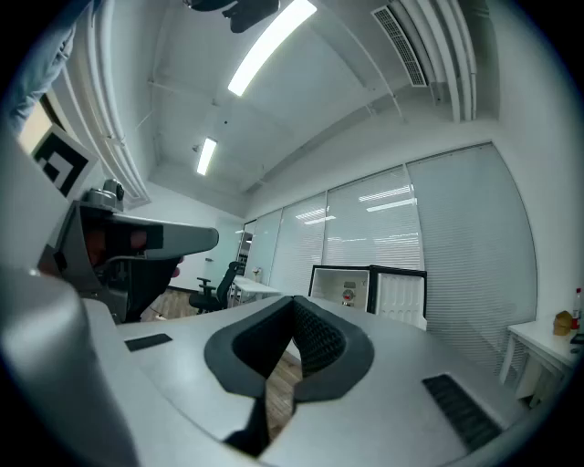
depth check: the spot at pixel 286,140 beyond the spot at pixel 212,301?
Yes.
Less than 5 meters between the lens and the spot at pixel 245,149?
Yes.
what's the real distance the spot at pixel 315,118 to the spot at pixel 212,301
In m, please.
Roughly 3.52 meters.
Tell me the distance between the camera and the spot at pixel 224,279. In m, please.
Roughly 2.22 meters.
At what distance from the camera does the spot at pixel 286,207 appear? In m, please.
Roughly 2.80 meters.
What distance separates the spot at pixel 407,233 from the camera? In m, please.
Roughly 1.10 meters.
